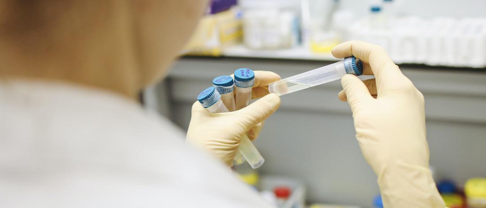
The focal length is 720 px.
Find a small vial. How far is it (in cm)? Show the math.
Location: (317, 77)
Opposite edges: (268, 90), (361, 63)
Size in the image = √((361 - 268)² + (90 - 63)²) = 97 px
Real size ≈ 9.9 cm
Distance from the camera = focal length · real size / size in the image = 720 · 9.9 / 97 = 73.5 cm
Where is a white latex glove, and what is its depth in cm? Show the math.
Location: (233, 122)
Opposite edges: (197, 145), (279, 78)
Size in the image = √((279 - 197)² + (145 - 78)²) = 106 px
Real size ≈ 10.8 cm
Distance from the camera = focal length · real size / size in the image = 720 · 10.8 / 106 = 73.4 cm
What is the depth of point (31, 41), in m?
0.45
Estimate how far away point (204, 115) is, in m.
0.74
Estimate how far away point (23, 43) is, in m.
0.45
